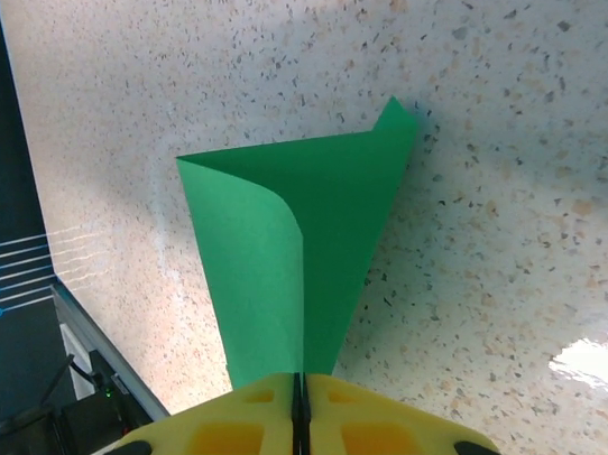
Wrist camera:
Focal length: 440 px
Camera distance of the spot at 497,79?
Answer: Roughly 0.123 metres from the viewpoint.
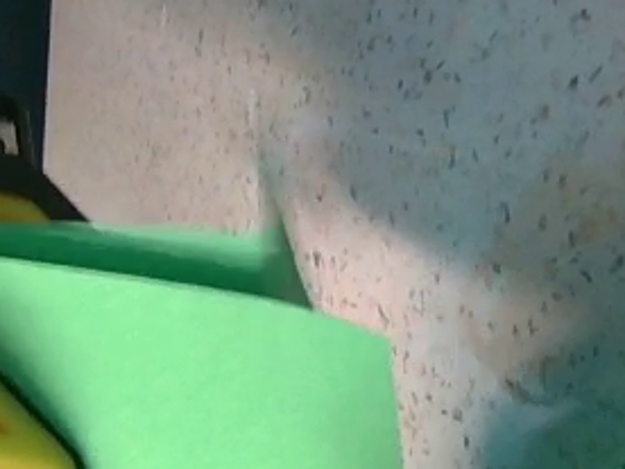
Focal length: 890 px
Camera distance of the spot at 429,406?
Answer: Roughly 0.187 metres from the viewpoint.
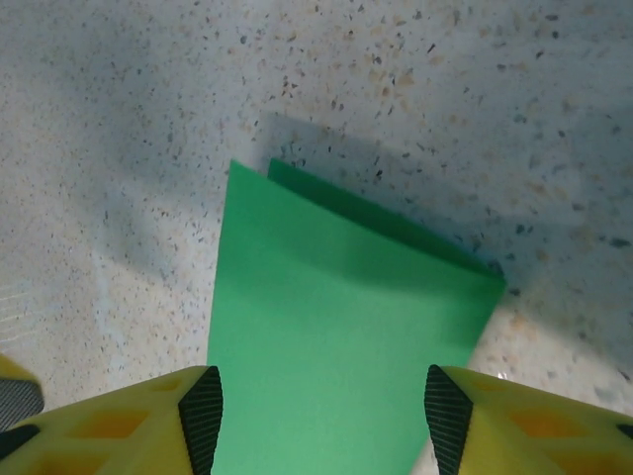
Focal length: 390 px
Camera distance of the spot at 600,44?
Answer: Roughly 0.085 metres from the viewpoint.
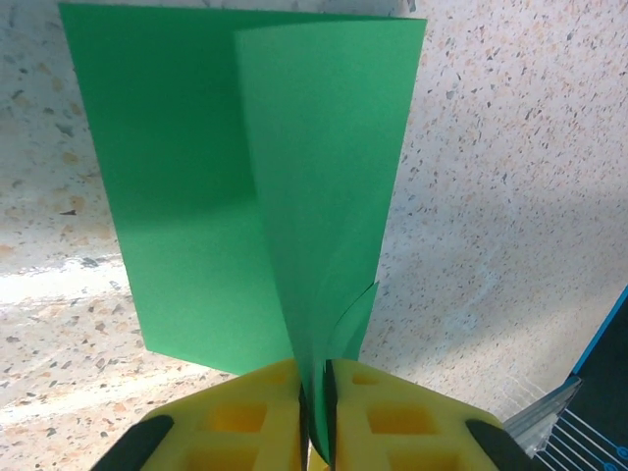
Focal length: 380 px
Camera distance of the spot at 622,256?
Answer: Roughly 0.400 metres from the viewpoint.
